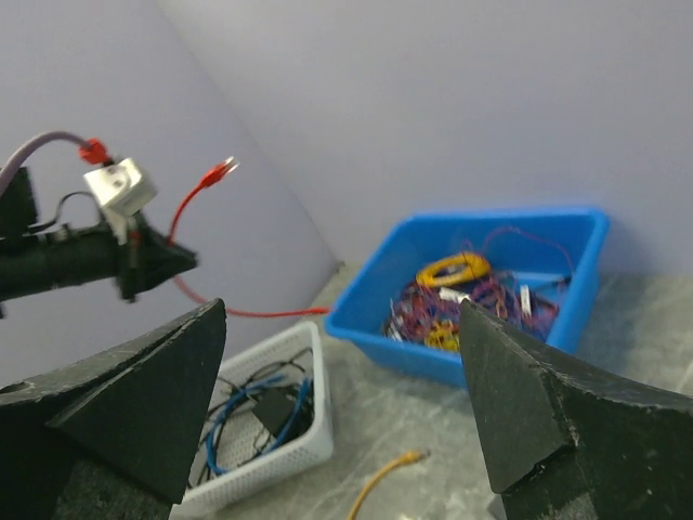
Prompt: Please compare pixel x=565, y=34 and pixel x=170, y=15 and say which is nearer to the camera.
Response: pixel x=565, y=34

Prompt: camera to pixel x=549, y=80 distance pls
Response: around 53.4cm

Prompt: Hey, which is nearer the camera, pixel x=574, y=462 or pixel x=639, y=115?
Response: pixel x=574, y=462

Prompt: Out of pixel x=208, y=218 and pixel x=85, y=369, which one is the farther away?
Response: pixel x=208, y=218

